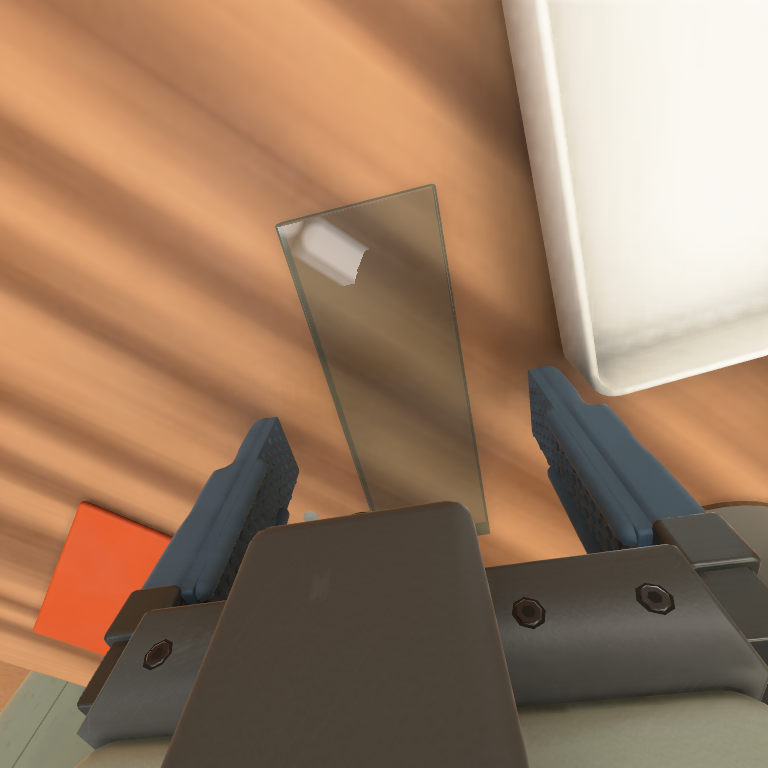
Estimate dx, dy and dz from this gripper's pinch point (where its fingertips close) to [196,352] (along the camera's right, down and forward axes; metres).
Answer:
(-0.086, -0.029, 0.009)

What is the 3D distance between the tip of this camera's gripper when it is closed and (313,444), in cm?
5.2

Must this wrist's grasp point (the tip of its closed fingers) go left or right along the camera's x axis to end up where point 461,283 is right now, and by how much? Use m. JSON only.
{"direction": "right", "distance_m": 0.021}

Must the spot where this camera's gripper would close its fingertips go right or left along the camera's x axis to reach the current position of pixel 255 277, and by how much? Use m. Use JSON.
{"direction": "left", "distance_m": 0.057}

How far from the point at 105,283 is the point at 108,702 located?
0.142m

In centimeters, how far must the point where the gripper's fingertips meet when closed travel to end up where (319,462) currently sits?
5.6

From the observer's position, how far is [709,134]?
0.125 meters

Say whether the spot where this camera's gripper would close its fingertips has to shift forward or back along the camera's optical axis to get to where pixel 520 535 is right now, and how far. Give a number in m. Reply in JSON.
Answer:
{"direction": "forward", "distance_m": 0.053}

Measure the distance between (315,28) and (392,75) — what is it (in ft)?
0.083

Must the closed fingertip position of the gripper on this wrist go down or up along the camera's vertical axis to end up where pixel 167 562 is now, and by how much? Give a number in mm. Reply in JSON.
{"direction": "down", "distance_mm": 29}

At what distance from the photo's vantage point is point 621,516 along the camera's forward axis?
3.28 inches

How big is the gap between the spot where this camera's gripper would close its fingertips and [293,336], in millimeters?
57

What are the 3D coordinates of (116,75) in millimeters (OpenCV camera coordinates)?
(-82, -95, 124)

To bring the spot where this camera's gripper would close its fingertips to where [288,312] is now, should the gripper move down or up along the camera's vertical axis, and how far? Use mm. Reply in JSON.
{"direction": "up", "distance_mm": 43}

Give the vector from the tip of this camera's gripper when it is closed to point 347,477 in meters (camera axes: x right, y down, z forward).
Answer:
(-0.026, 0.030, 0.038)

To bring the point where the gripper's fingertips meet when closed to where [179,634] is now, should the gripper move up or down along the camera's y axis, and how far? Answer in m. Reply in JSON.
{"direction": "down", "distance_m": 0.028}

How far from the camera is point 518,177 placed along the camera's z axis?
0.134 metres

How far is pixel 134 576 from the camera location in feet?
0.744

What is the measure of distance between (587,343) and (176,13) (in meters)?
0.157

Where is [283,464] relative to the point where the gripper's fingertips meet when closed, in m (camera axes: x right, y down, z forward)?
(-0.046, 0.015, -0.005)
